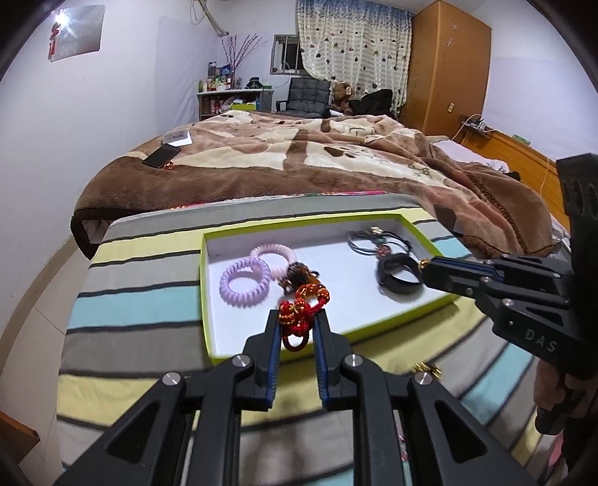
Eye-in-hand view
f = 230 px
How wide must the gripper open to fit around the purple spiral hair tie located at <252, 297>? Looks like 53 mm.
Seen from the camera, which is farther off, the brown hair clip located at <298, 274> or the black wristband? That would be the black wristband.
